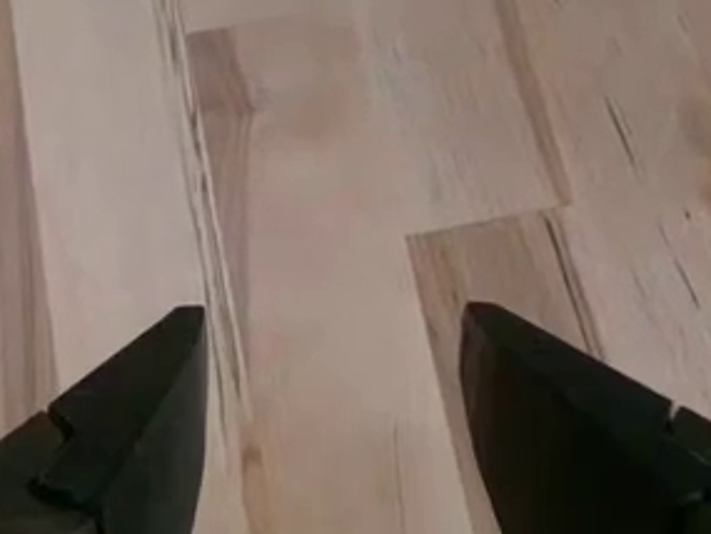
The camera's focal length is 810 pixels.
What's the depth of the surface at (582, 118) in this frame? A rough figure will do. 21 cm
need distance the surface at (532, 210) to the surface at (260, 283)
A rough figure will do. 7 cm
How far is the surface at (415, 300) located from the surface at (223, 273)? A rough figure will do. 5 cm
